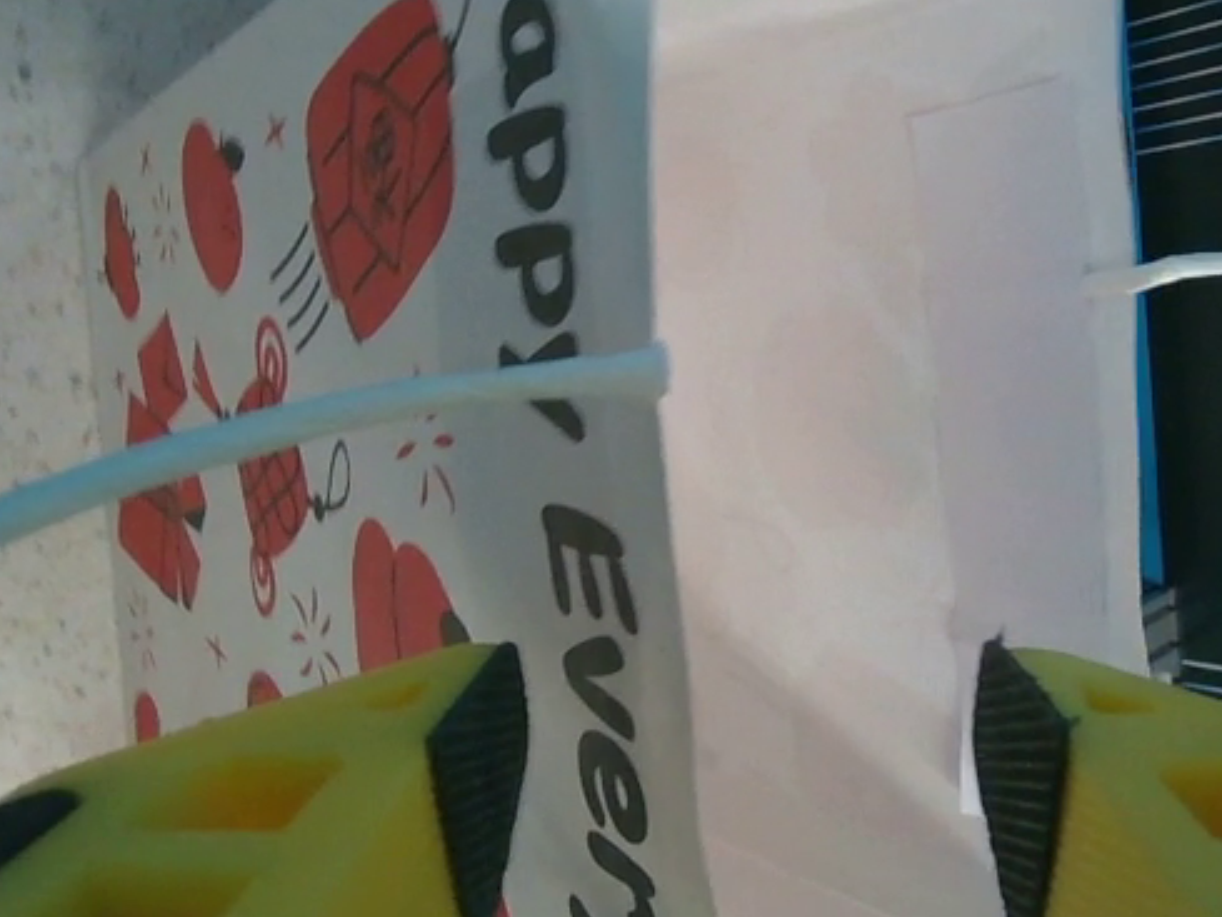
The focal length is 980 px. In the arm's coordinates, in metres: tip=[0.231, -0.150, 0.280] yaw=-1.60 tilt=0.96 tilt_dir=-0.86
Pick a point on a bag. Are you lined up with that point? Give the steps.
Bag: pixel (441, 201)
Spot straight below the gripper: (153, 541)
Gap right in the image ~ -0.006 m (measured parallel to the ground, though from here the point appears right of the landing spot)
Gap up in the image ~ 0.056 m
Image right, in the arm's axes = (cos(yaw), sin(yaw)) = (cos(-1.60), sin(-1.60)) = (-0.029, -1.000)
Image up, in the arm's axes = (-sin(yaw), cos(yaw)) = (1.000, -0.029)
Move = gap right * image right + gap up * image up = -0.006 * (-0.029, -1.000) + 0.056 * (1.000, -0.029) = (0.056, 0.004) m
New position = tip + move = (0.231, -0.150) + (0.056, 0.004) = (0.287, -0.146) m
Length of the move = sqrt(0.056**2 + 0.004**2) = 0.056 m
Lined up (within 0.02 m)? 0.056 >= 0.02, so no
